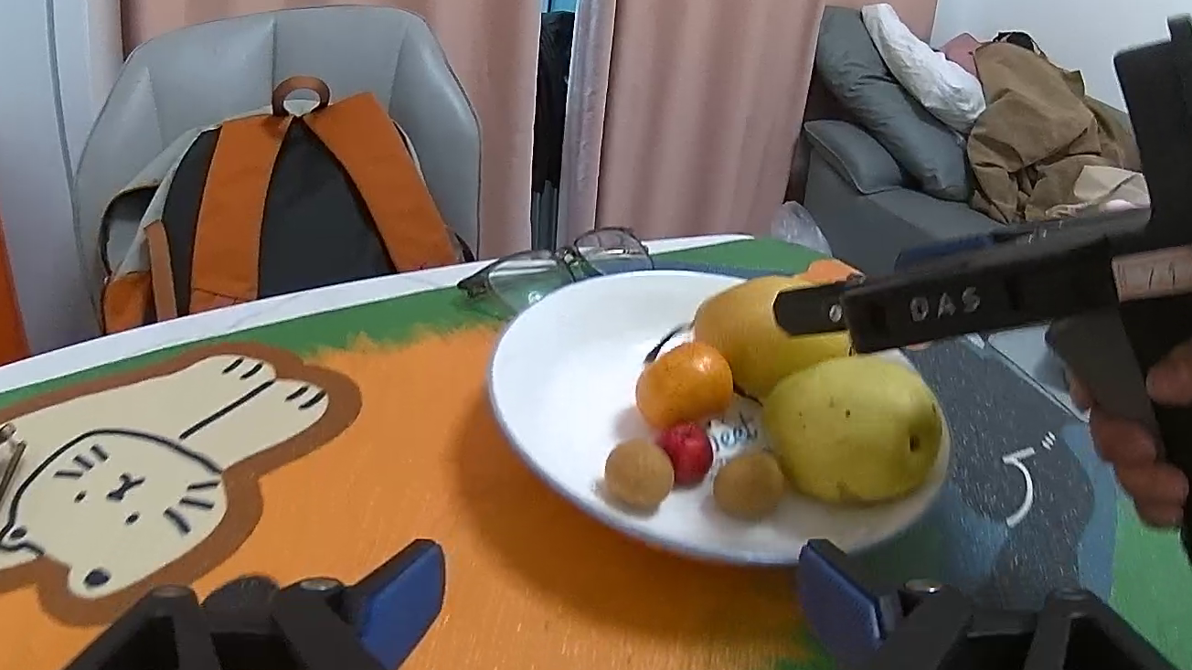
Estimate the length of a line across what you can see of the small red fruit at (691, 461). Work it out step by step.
Physical size ≈ 2.5 cm
Edge pixels: (678, 426), (700, 483)
Apparent size = √((700 − 678)² + (483 − 426)²) = 61 px
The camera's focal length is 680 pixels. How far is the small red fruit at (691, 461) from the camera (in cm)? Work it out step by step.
Depth = focal length × physical size ÷ apparent size = 680 × 2.5 ÷ 61 = 27.9 cm
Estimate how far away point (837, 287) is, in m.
0.226
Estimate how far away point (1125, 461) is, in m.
0.189
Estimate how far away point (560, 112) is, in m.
1.596
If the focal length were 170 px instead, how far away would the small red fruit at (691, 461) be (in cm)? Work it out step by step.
Depth = focal length × physical size ÷ apparent size = 170 × 2.5 ÷ 61 = 7.0 cm
